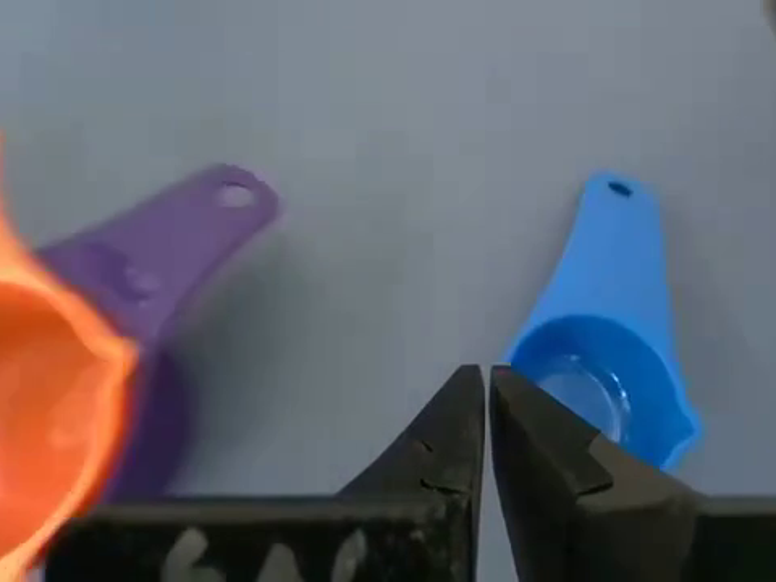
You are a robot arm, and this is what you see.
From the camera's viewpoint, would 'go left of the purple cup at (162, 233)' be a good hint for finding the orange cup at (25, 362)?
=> yes
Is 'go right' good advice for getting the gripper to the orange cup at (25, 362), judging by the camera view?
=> no
